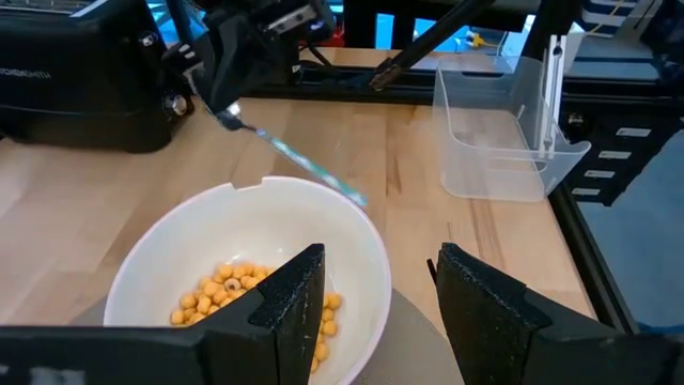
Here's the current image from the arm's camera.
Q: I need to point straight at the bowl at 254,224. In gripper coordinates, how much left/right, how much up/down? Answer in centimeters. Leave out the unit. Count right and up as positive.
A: -9.0, -7.0
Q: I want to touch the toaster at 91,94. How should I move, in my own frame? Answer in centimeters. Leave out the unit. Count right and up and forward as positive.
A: -30.0, 3.1, 30.8
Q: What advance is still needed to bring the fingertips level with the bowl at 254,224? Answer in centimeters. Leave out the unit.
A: 17.8
